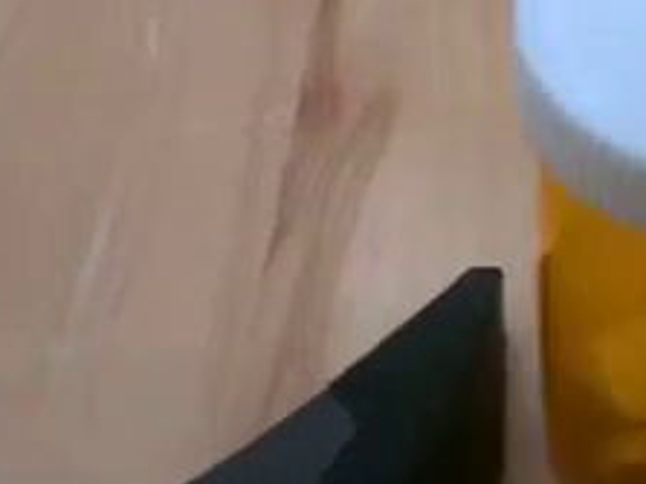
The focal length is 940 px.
depth from camera for the surface at [73, 462]
[a] 85 mm
[b] 129 mm
[c] 195 mm
a

The surface at [392, 302] closer than 40 mm to the lens?
[a] No
[b] Yes
a

what is distance of the surface at [56, 163] to the camera
[a] 21 mm
[b] 100 mm
[c] 59 mm
[d] 35 mm
b

